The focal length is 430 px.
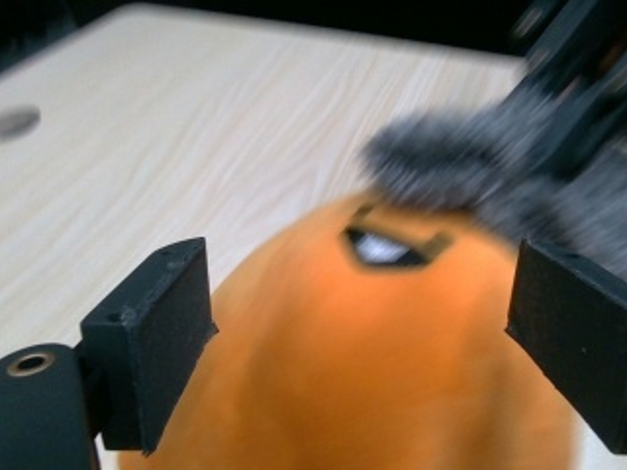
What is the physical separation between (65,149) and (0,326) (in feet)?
0.537

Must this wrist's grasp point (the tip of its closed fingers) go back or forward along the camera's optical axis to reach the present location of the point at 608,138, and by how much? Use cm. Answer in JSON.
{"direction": "forward", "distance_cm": 2.6}

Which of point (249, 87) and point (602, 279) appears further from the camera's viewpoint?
point (249, 87)

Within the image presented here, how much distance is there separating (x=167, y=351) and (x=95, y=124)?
0.353m

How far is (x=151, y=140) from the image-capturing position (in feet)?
1.145

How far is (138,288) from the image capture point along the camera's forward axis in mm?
75

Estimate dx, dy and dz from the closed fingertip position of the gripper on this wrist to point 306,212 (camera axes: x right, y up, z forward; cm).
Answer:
(-1.7, 2.2, 16.9)

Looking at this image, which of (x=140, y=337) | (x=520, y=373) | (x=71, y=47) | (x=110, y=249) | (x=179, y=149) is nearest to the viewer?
(x=140, y=337)

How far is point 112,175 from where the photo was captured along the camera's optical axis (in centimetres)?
32.1

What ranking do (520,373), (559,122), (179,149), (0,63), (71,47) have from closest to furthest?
(520,373), (559,122), (179,149), (71,47), (0,63)

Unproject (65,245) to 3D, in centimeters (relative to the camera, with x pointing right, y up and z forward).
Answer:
(-15.9, -0.7, 27.6)

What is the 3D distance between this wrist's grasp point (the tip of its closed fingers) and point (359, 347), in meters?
0.025

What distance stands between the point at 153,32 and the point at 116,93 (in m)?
0.134

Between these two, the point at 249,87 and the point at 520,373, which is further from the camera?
the point at 249,87

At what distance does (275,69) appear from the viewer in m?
0.414

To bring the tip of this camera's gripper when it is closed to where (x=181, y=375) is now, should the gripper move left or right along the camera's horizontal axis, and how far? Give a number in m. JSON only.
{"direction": "left", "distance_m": 0.038}

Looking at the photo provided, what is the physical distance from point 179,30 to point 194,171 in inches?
10.41

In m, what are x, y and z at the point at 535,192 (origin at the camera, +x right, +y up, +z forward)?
(0.071, 0.014, 0.134)

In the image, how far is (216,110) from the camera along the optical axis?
0.371 m

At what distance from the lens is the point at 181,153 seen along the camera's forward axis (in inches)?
13.11

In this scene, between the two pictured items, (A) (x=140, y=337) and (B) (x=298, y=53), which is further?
(B) (x=298, y=53)

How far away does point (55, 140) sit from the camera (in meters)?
0.358

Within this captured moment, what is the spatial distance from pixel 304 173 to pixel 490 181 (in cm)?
18.5

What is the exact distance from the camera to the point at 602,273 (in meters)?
0.076

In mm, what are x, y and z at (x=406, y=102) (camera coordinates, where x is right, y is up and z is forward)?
(80, 113, 362)

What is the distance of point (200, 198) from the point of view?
11.71 inches
